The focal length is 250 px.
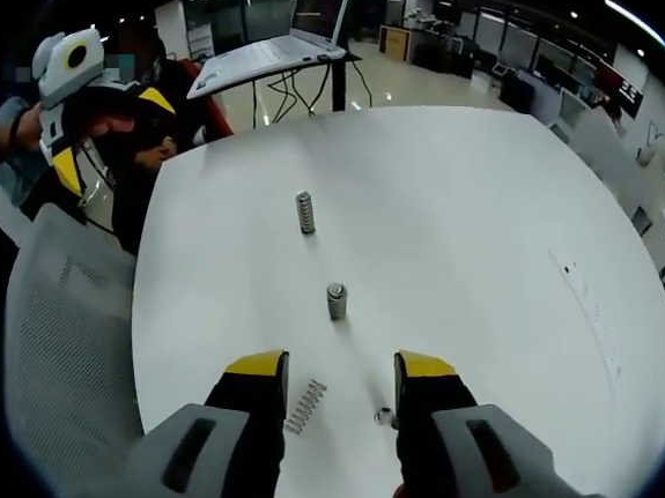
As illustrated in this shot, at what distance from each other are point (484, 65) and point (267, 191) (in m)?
5.378

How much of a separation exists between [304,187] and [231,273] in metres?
0.153

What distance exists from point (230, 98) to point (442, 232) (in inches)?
132.03

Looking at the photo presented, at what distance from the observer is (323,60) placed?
30.7 centimetres

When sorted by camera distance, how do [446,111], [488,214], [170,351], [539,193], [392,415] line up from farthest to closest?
[446,111] → [539,193] → [488,214] → [170,351] → [392,415]

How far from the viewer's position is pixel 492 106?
2.596 metres

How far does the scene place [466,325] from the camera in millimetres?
214

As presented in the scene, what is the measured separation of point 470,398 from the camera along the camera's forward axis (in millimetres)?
61

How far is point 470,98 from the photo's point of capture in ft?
8.708

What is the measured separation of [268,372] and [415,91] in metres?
3.451

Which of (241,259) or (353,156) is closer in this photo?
(241,259)

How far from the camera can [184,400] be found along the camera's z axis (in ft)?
0.566

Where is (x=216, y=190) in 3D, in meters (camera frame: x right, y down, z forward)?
(-0.176, -0.090, 0.336)

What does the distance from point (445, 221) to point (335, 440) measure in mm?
278

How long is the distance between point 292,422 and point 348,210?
24.3 cm

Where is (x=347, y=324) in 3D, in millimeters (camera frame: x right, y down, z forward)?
(14, 71, 222)

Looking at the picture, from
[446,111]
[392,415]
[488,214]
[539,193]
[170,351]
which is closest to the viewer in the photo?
[392,415]

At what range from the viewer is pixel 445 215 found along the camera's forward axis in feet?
0.975

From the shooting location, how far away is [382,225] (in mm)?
288

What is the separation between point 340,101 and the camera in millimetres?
564

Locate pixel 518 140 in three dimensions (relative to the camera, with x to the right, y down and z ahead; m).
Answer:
(0.487, -0.286, 0.456)

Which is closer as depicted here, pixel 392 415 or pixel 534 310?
pixel 392 415

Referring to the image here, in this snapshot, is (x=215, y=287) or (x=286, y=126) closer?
(x=215, y=287)
